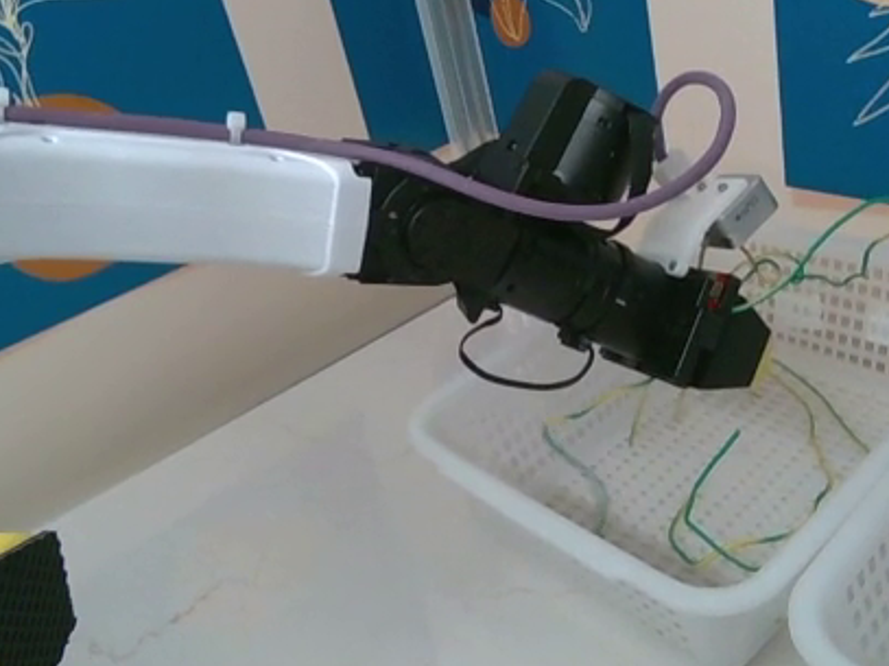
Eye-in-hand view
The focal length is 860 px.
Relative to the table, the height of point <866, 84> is 21.5 centimetres.
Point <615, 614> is 0.0 centimetres above the table.
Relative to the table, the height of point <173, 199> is 31.6 centimetres.
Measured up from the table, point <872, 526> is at 10.3 centimetres.
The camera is 42.0 centimetres above the table.
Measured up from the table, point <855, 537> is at 10.4 centimetres.
